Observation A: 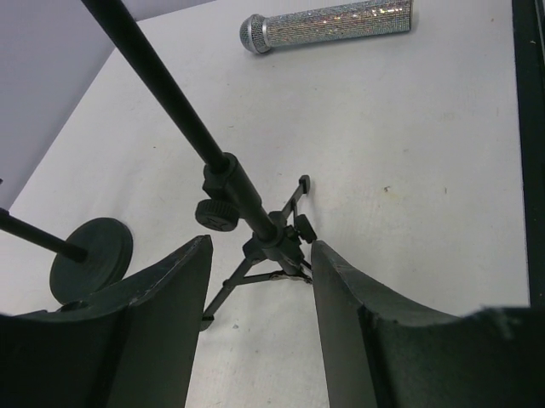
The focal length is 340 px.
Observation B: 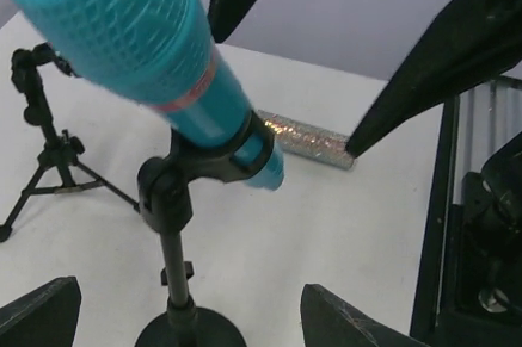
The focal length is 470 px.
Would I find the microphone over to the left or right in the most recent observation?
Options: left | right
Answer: left
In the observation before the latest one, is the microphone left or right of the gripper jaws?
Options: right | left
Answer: right
